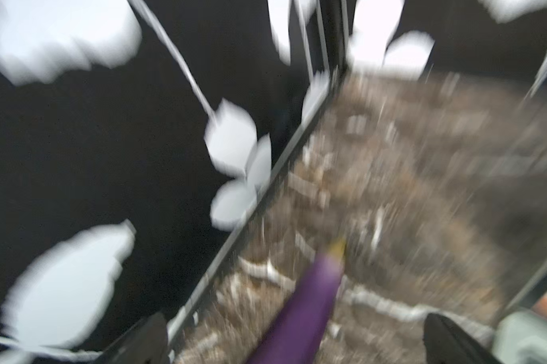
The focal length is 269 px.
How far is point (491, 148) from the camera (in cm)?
32.4
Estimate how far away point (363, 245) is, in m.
0.293
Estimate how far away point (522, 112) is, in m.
0.342
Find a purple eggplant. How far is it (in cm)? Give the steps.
Location: (291, 341)
Edge pixels: (269, 326), (316, 353)
Apparent size = √((316 - 269)² + (353 - 326)²) = 54 px
Physical size ≈ 4.5 cm
Depth = focal length · physical size / apparent size = 269 · 4.5 / 54 = 22.4 cm
